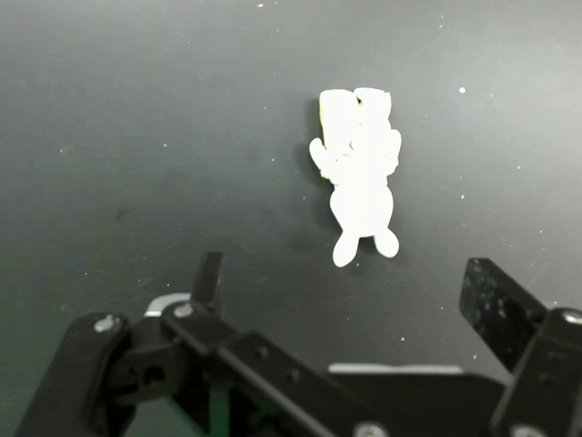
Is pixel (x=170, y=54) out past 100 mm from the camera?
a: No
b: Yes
b: Yes
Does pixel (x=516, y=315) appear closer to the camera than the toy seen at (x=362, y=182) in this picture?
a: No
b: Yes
b: Yes
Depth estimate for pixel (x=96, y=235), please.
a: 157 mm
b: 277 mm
b: 277 mm
